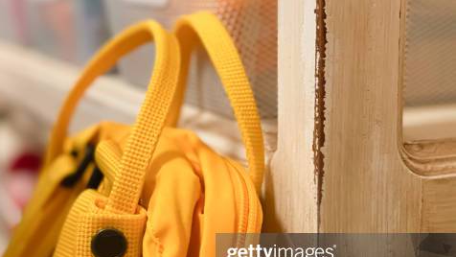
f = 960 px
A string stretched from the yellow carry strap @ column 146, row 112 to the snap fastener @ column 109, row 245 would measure 5.9 centimetres.
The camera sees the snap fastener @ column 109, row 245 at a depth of 38.1 centimetres.
